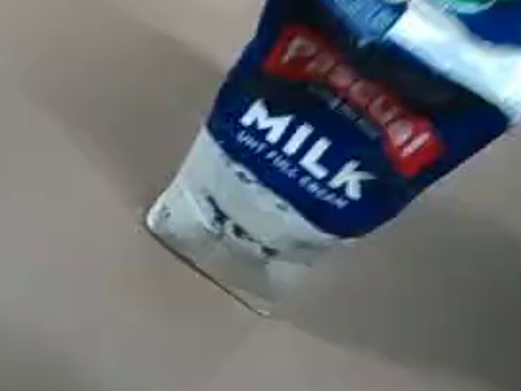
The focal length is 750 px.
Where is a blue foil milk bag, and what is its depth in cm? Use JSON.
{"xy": [395, 56], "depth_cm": 18.1}
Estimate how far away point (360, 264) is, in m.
0.380
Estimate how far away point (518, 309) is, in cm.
39.5
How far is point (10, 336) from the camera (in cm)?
32.5
